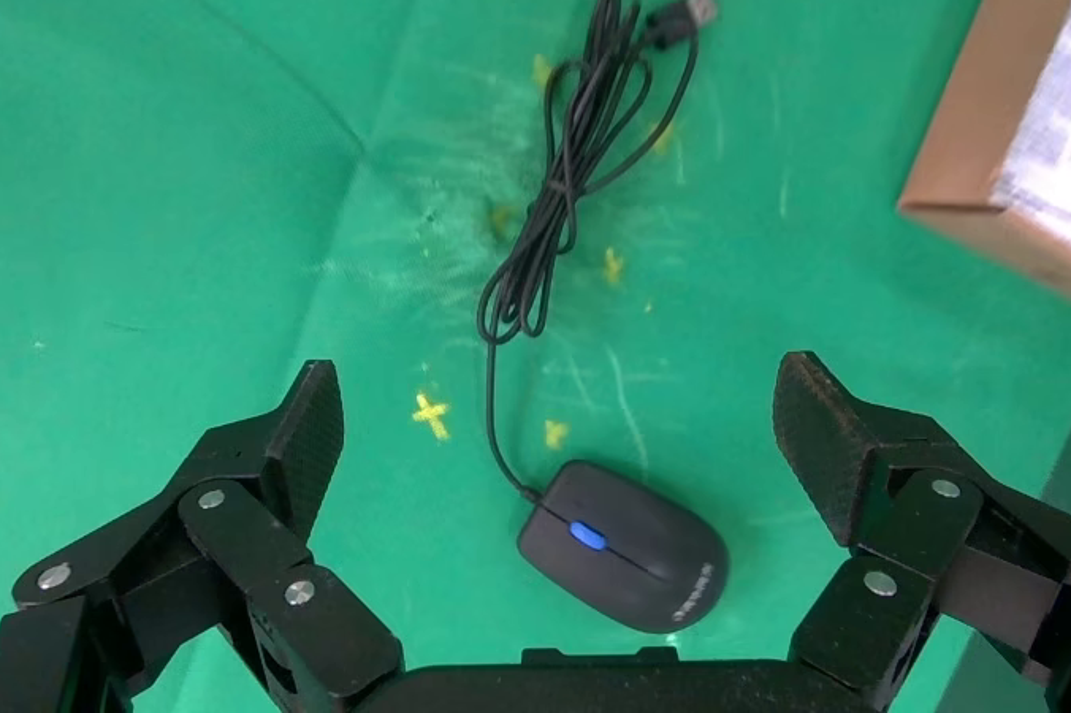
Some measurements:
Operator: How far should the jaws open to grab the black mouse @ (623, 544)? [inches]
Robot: My estimate is 2.2 inches.
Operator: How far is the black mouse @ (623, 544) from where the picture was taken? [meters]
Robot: The depth is 0.289 meters.
